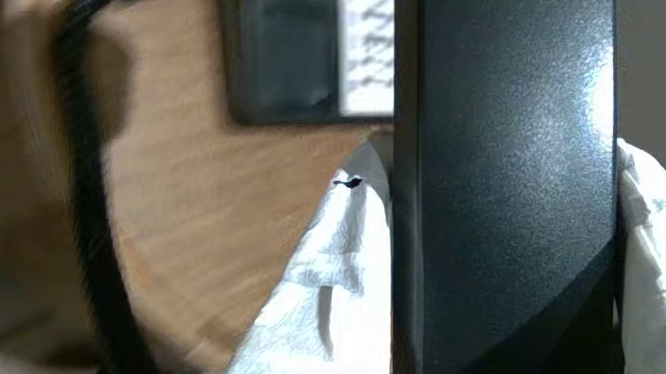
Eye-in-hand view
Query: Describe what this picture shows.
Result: A close-up view shows a dark, glossy panel in front of crumpled white material, with a blurry wood-look surface, a black cord and a black-edged object behind it.
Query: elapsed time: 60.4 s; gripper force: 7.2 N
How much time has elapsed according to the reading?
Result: The elapsed time is 60.4 s.
Query: the depth at point x=134, y=102?
Result: Point x=134, y=102 sits about 360 millimetres away.
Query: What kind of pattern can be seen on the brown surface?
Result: It has a streaky, wood-like grain.
Query: What's the 3D distance point x=40, y=47 to the point at x=506, y=120?
Result: Roughly 291 millimetres in a straight line.
Query: From where this photo was taken, how far away is the point at x=506, y=120?
Result: Looks like 91 millimetres.
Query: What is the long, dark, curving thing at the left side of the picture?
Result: A black cord or cable
